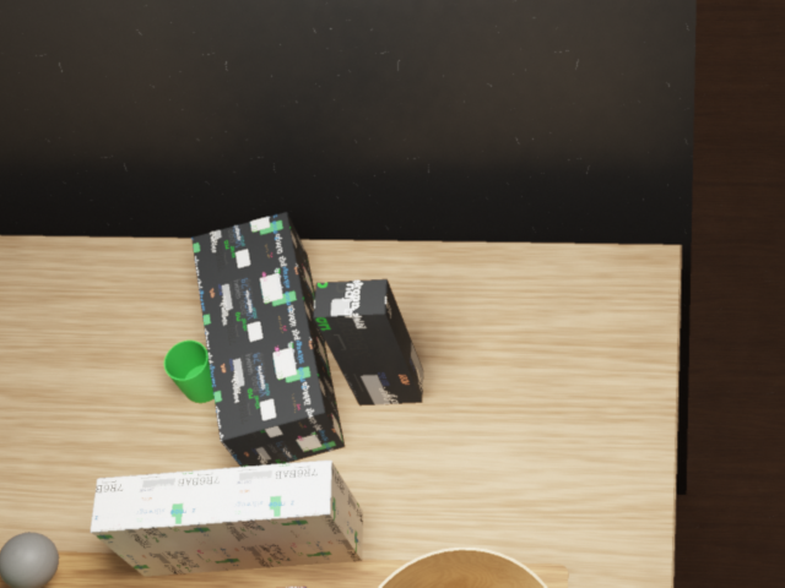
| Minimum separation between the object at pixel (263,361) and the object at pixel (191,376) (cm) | 0.7 |
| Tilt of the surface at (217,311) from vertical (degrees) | 90 |
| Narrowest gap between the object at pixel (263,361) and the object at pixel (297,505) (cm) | 4.8 |
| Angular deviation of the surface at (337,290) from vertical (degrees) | 90 |
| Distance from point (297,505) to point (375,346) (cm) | 16.2 |
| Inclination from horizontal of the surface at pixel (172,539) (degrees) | 90 |
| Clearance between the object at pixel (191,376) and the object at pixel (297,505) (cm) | 12.8 |
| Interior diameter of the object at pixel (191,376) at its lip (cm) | 4.1 |
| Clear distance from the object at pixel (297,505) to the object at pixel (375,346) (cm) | 11.1 |
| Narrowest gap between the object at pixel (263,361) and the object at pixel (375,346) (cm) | 2.1 |
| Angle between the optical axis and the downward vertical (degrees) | 32 |
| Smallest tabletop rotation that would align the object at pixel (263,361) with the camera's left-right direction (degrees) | 79 |
